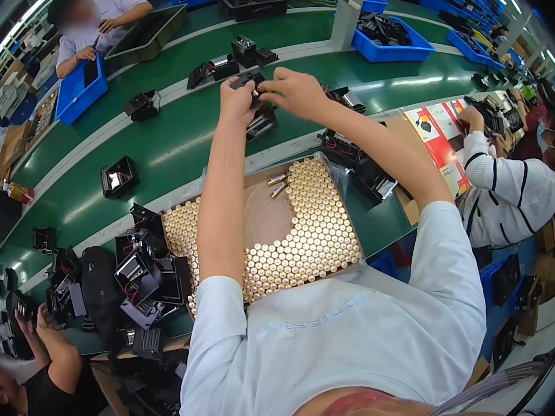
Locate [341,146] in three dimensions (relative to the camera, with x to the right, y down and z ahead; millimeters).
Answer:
(149, -144, 482)

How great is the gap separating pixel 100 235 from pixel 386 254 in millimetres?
1185

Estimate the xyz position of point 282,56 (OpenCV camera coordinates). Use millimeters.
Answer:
(25, -524, 628)

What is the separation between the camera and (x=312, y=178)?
46.3cm

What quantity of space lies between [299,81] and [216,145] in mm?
188

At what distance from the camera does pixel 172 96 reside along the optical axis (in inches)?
23.31

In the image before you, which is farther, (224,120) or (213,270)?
(224,120)

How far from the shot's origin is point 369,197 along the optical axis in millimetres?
506

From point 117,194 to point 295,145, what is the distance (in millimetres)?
502

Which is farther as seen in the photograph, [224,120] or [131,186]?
[131,186]

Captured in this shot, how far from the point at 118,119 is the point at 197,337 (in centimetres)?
68.4

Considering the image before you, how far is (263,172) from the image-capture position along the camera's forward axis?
50.2 centimetres

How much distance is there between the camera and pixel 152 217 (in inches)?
16.22

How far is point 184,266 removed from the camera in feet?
1.350

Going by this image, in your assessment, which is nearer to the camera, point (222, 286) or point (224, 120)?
point (222, 286)

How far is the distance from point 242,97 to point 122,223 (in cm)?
45.1

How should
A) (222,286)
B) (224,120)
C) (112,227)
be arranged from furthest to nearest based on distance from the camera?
1. (112,227)
2. (224,120)
3. (222,286)

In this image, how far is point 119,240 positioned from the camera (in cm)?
40.4

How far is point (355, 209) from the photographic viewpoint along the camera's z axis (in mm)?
510

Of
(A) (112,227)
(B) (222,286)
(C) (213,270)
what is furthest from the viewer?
(A) (112,227)

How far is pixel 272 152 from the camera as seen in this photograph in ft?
1.732

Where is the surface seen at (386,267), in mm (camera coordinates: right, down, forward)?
(568, 303, 1008)

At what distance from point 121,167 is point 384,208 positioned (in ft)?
2.374
